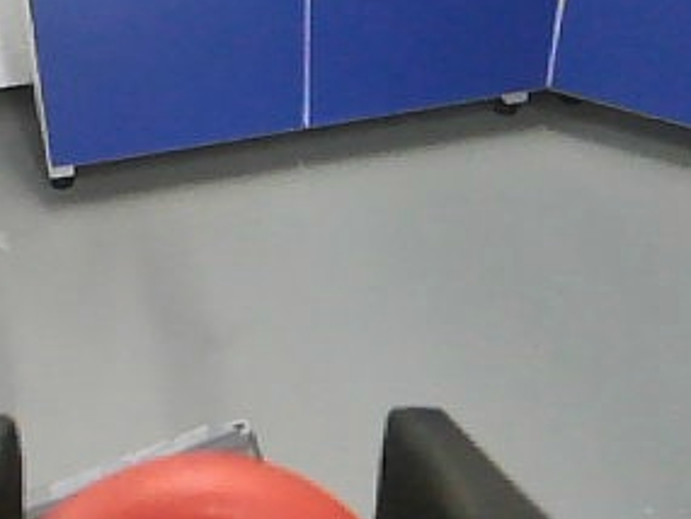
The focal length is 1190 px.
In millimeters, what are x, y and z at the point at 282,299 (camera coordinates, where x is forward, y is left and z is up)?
(1627, 85, -54)

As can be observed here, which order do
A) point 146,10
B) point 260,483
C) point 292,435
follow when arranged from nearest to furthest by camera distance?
point 260,483 → point 292,435 → point 146,10

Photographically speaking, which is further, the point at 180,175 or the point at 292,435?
the point at 180,175

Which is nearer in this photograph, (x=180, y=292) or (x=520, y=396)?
(x=520, y=396)

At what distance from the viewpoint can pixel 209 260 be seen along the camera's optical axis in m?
1.682

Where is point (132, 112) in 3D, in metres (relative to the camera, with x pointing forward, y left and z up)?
(1.726, 0.312, 0.216)

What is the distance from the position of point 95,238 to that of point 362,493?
58.4cm

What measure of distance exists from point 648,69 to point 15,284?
3.239ft

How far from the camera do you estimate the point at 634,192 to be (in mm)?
1823

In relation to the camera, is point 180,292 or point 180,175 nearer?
point 180,292

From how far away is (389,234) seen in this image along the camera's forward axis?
174.0cm

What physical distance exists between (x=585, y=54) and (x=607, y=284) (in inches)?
16.16

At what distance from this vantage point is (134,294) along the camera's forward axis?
1.622 m

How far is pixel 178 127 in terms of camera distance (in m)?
1.769

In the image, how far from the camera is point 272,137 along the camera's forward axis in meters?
1.920

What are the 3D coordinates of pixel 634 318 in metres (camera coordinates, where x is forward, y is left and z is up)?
(1.620, -0.371, -0.075)

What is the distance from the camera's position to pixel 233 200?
70.68 inches

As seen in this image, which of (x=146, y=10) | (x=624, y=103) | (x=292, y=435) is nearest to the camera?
(x=292, y=435)

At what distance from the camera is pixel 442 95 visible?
1889mm

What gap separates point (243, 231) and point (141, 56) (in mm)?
293

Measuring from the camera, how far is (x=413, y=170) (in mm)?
1858

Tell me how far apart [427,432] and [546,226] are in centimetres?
167.0

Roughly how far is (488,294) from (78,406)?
1.864 ft
